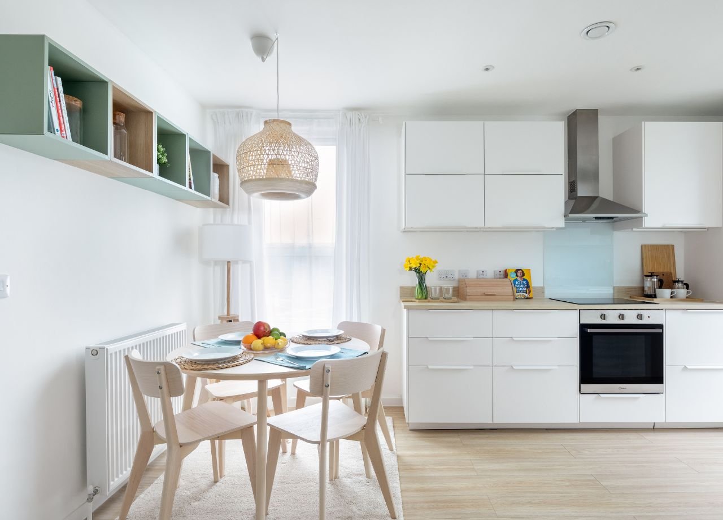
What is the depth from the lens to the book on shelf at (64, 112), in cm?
164.6
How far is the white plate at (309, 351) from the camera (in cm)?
215.2
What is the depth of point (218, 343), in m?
2.38
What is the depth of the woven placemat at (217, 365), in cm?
196.1
